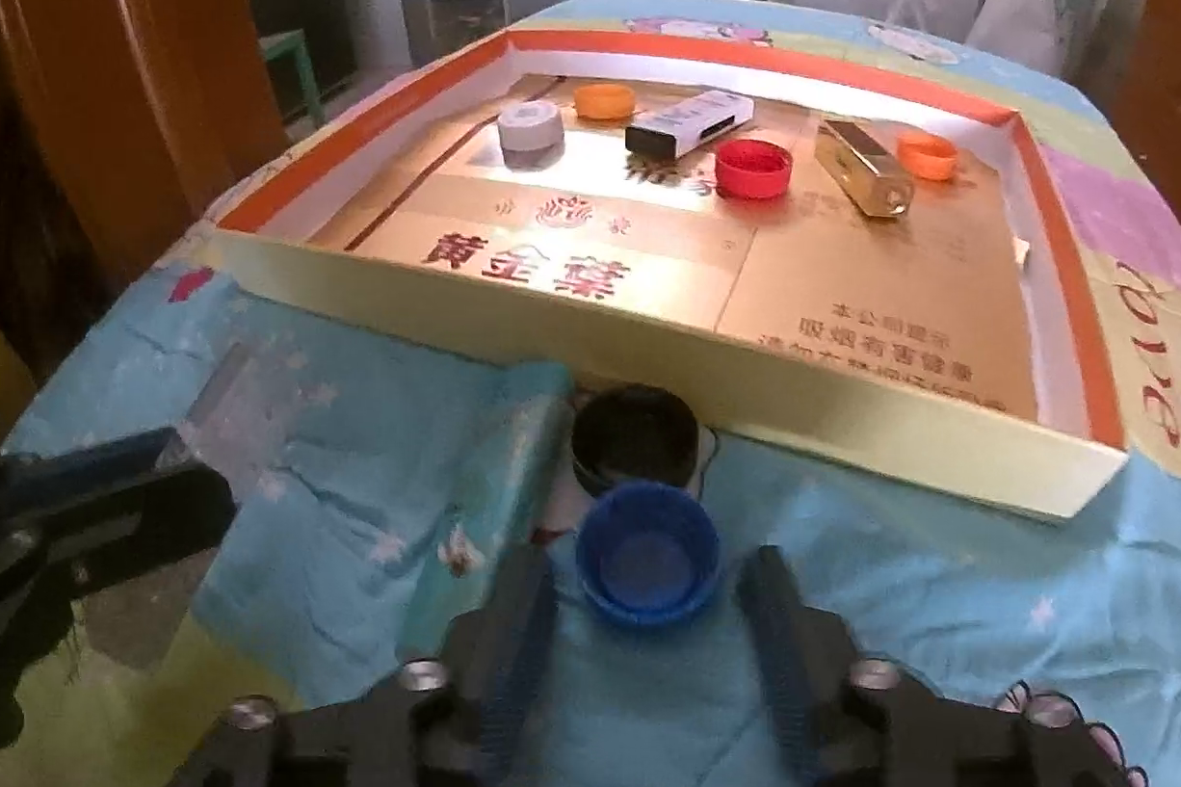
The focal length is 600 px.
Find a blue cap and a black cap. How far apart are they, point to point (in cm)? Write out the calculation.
Blue cap: at (649, 552), depth ≈ 12.6 cm
Black cap: at (634, 437), depth ≈ 14.1 cm
Offset across the image ≈ 2.4 cm
Depth offset = 14.1 − 12.6 = 1.5 cm
Distance = √(offset across the image² + depth offset²) = √(2.4² + 1.5²) = 2.8 cm
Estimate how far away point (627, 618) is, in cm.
11.2
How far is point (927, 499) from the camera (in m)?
0.14
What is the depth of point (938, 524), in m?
0.13
